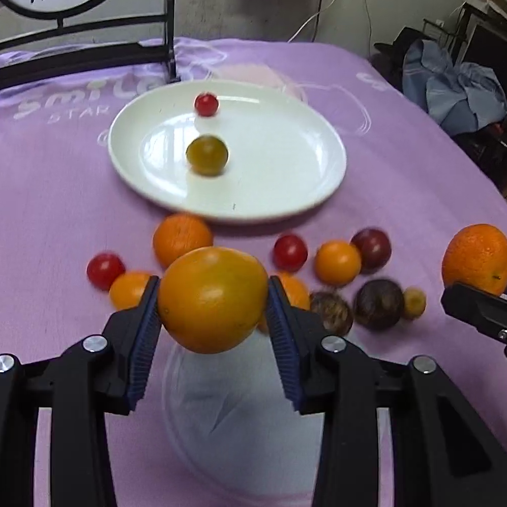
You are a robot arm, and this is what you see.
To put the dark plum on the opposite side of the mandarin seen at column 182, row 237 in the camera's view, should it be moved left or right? Left.
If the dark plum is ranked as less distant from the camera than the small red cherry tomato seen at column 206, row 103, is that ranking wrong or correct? Correct.
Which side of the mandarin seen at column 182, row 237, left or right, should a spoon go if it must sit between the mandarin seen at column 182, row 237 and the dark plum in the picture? Right.
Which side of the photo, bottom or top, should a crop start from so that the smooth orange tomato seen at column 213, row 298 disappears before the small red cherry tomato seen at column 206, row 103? Bottom.
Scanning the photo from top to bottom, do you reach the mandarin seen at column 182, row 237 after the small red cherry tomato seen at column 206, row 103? Yes.
